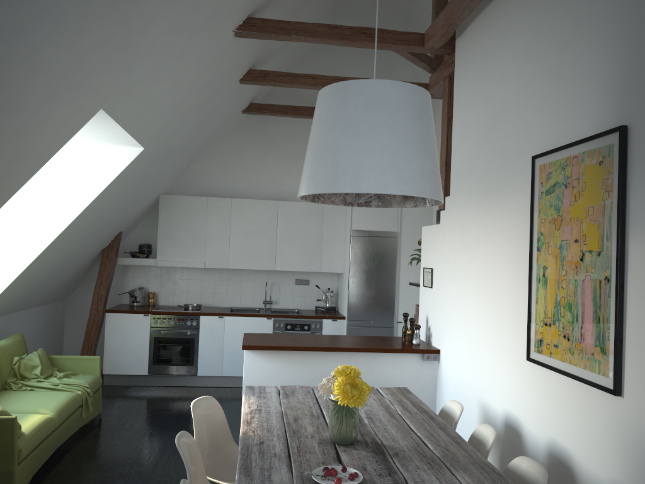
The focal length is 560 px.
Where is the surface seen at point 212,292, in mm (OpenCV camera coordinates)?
(-1492, 688, 7582)

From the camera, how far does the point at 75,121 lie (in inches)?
138

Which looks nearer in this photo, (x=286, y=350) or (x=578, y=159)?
(x=578, y=159)

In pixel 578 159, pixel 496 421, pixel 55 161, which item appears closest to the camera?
pixel 578 159

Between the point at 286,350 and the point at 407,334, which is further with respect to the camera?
the point at 407,334

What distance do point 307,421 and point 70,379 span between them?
3.02 meters

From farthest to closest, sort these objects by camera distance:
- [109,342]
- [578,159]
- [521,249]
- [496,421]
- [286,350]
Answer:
[109,342] > [286,350] > [496,421] > [521,249] > [578,159]

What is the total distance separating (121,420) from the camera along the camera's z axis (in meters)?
5.43

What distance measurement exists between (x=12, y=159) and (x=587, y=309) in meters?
3.20

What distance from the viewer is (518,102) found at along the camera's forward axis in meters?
3.53

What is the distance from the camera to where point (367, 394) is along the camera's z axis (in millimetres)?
2650

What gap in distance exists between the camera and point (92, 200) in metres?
5.04

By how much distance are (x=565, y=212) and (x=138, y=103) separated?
303cm

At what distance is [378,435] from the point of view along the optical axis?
2.84 meters

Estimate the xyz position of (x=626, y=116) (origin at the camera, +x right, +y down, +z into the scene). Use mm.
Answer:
(1345, -553, 2473)

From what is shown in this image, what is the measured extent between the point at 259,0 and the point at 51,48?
2.28m

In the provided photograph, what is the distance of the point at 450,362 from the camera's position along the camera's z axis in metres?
4.53

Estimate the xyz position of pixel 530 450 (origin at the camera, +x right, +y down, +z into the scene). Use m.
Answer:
(1.18, 1.19, 3.18)

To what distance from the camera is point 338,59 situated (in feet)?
25.7

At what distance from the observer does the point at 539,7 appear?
331 cm

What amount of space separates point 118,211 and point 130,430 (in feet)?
7.54

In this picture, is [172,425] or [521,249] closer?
[521,249]

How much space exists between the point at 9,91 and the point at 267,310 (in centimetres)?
509
